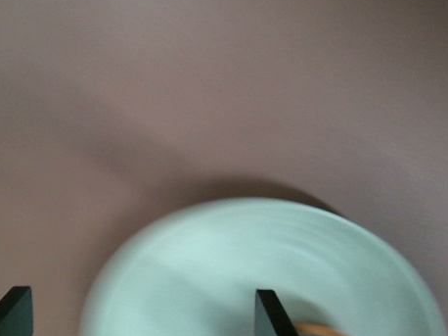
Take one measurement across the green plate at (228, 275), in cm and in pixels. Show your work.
True span ≈ 23.2 cm
Edges: (86, 299), (429, 290)
Apparent span = √((429 − 86)² + (299 − 290)²) = 343 px
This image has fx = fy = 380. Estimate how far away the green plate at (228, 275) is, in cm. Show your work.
Distance from the camera = focal length × true span ÷ apparent span = 380 × 23.2 ÷ 343 = 25.7 cm
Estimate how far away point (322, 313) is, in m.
0.262
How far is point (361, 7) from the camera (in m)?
0.225
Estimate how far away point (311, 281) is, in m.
0.258
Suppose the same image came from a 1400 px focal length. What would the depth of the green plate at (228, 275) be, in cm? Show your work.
Distance from the camera = focal length × true span ÷ apparent span = 1400 × 23.2 ÷ 343 = 94.7 cm
